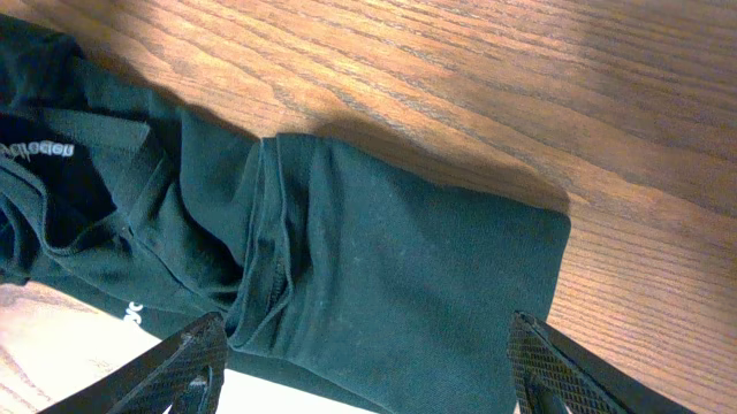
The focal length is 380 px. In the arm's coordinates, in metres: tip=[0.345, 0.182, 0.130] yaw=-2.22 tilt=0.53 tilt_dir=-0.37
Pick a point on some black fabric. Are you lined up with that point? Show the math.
Black fabric: pixel (366, 269)
Spot straight below the gripper: (397, 286)
Offset right in the picture ≈ -0.016 m
Offset up in the picture ≈ 0.008 m
Picture right, in the arm's axes = (cos(yaw), sin(yaw)) = (cos(-2.22), sin(-2.22)) = (-0.605, -0.797)
Picture up, in the arm's axes = (-sin(yaw), cos(yaw)) = (0.797, -0.605)
Move = offset right · picture right + offset up · picture up = -0.016 · (-0.605, -0.797) + 0.008 · (0.797, -0.605) = (0.016, 0.008) m
Goal = tip + move = (0.345, 0.182) + (0.016, 0.008) = (0.361, 0.190) m
Distance to move = √(0.016² + 0.008²) = 0.018 m
Lined up (within 0.02 m)? 0.018 < 0.02, so yes
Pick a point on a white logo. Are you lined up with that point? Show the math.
White logo: pixel (21, 150)
Spot straight below the gripper: (397, 286)
Offset right in the picture ≈ -0.233 m
Offset up in the picture ≈ 0.078 m
Picture right, in the arm's axes = (cos(yaw), sin(yaw)) = (cos(-2.22), sin(-2.22)) = (-0.605, -0.797)
Picture up, in the arm's axes = (-sin(yaw), cos(yaw)) = (0.797, -0.605)
Move = offset right · picture right + offset up · picture up = -0.233 · (-0.605, -0.797) + 0.078 · (0.797, -0.605) = (0.203, 0.139) m
Goal = tip + move = (0.345, 0.182) + (0.203, 0.139) = (0.548, 0.321) m
Distance to move = √(0.203² + 0.139²) = 0.246 m
Lined up (within 0.02 m)? 0.246 ≥ 0.02, so no
